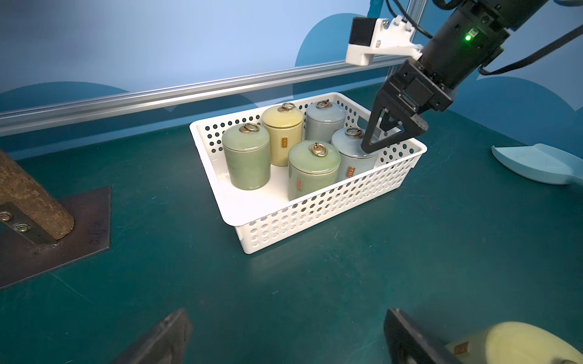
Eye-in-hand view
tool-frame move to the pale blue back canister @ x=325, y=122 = 7.0cm right, then 3.5cm up, then 33.1cm forward.
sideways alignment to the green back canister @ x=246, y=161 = 6.6cm left.
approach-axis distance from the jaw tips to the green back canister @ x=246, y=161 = 25.5cm.
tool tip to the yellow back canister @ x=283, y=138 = 32.0cm.
